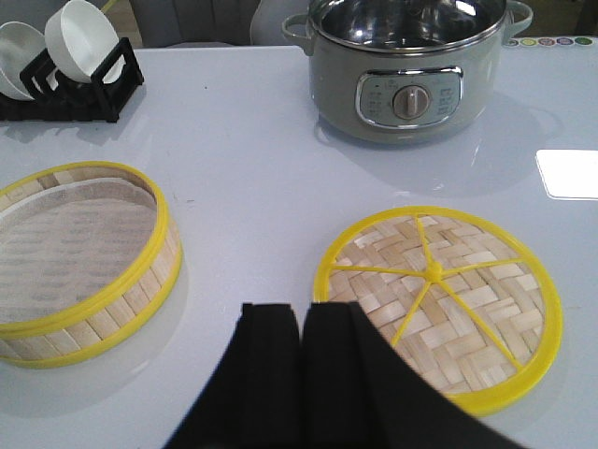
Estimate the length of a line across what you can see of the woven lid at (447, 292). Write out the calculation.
True size ≈ 21.2 cm
Opposite edges: (354, 224), (547, 366)
Size in the image = √((547 - 354)² + (366 - 224)²) = 240 px
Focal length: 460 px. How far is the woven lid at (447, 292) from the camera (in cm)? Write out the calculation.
Depth = focal length · true size / size in the image = 460 · 21.2 / 240 = 40.6 cm
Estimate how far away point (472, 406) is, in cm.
35.6
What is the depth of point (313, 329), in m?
0.109
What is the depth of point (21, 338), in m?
0.390
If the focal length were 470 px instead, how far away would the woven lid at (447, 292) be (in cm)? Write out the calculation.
Depth = focal length · true size / size in the image = 470 · 21.2 / 240 = 41.5 cm
